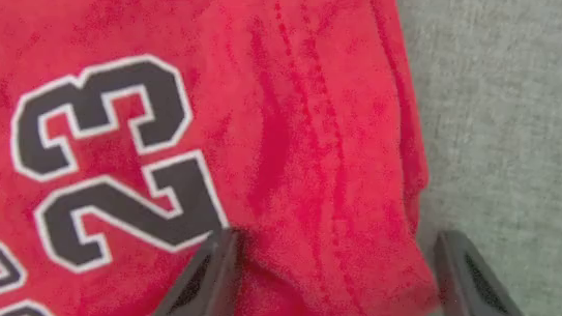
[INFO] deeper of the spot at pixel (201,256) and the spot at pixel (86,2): the spot at pixel (86,2)
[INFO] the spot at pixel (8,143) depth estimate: 11.1 centimeters
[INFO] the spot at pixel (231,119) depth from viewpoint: 10.9 centimeters
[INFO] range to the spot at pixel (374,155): 10.4 centimeters
